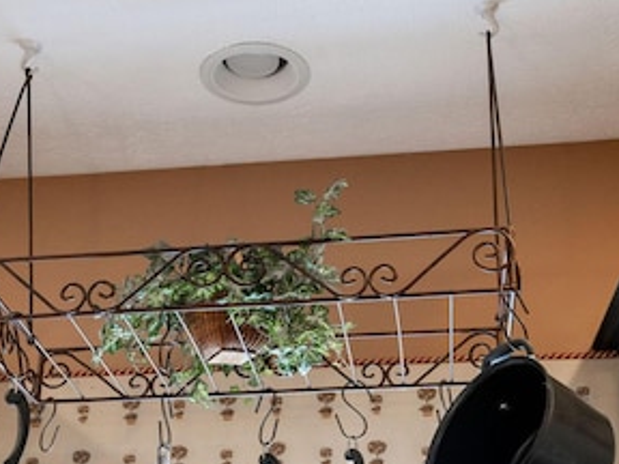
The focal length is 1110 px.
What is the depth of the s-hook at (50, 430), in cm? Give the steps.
Opposite edges: (52, 402), (47, 453)
True size ≈ 9.9 cm
Apparent size = √((52 − 47)² + (453 − 402)²) = 51 px
Depth = focal length × true size ÷ apparent size = 1110 × 9.9 ÷ 51 = 215.5 cm
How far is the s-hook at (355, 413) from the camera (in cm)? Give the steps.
Opposite edges: (338, 394), (366, 436)
True size ≈ 9.2 cm
Apparent size = √((366 − 338)² + (436 − 394)²) = 50 px
Depth = focal length × true size ÷ apparent size = 1110 × 9.2 ÷ 50 = 204.2 cm
